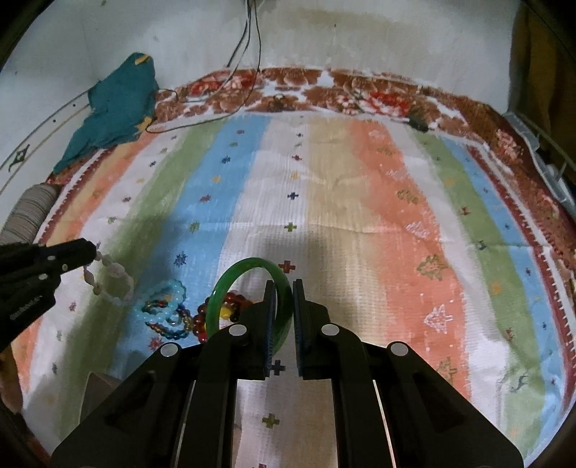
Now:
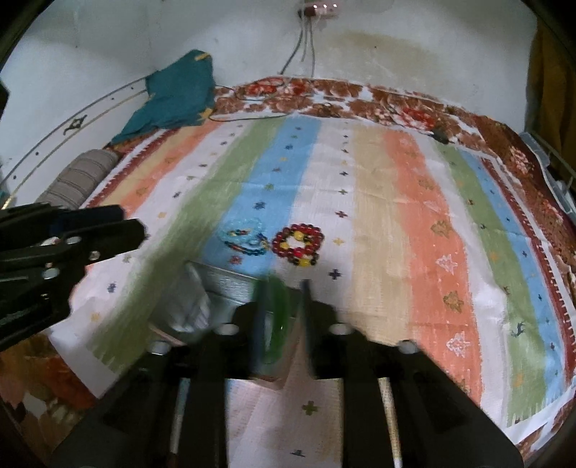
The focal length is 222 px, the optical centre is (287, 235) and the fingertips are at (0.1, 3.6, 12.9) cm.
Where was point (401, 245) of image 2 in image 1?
[373, 305]
